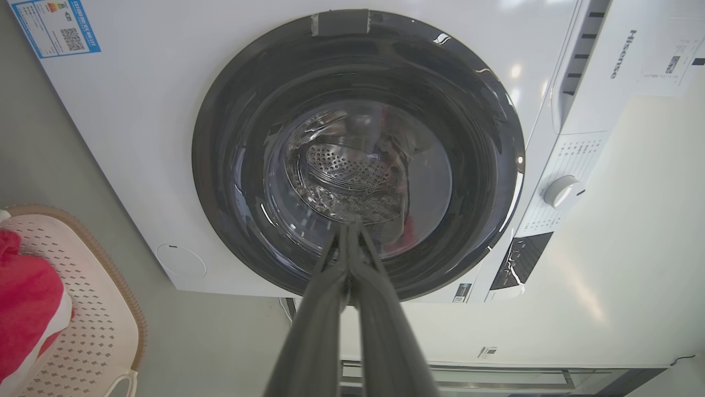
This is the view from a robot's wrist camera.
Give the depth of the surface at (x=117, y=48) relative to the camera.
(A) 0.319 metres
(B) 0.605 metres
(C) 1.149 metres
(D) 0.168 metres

A

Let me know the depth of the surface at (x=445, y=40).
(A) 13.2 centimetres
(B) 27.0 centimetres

B

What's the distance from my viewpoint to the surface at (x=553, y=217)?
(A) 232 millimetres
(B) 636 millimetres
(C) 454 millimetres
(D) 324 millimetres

C

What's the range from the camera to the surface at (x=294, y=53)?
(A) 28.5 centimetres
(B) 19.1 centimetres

A

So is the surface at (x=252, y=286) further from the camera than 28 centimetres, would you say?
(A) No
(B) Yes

B

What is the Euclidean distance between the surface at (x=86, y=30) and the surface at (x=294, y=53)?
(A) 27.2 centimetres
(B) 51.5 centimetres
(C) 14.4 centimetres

A

